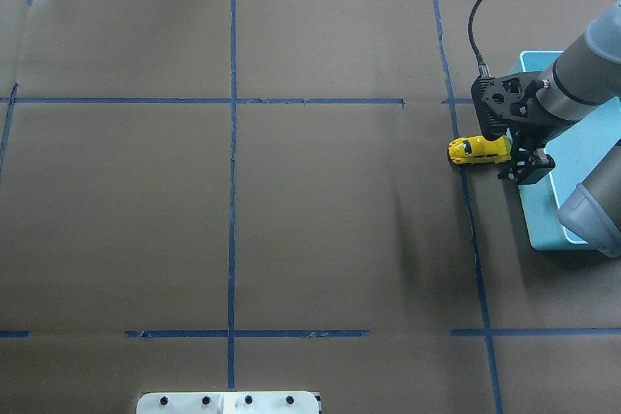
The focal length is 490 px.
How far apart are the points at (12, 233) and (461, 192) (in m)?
0.752
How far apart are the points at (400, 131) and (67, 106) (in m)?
0.602
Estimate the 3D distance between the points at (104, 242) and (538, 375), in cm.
69.9
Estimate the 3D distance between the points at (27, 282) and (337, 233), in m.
0.505
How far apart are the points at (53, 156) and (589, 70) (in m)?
0.782
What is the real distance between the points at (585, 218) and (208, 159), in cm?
54.4
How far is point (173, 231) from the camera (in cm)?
81.4
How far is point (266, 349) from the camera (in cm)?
75.0
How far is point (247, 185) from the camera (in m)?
0.841
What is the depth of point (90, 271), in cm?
79.0
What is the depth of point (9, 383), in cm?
73.0
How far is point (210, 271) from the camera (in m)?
0.791
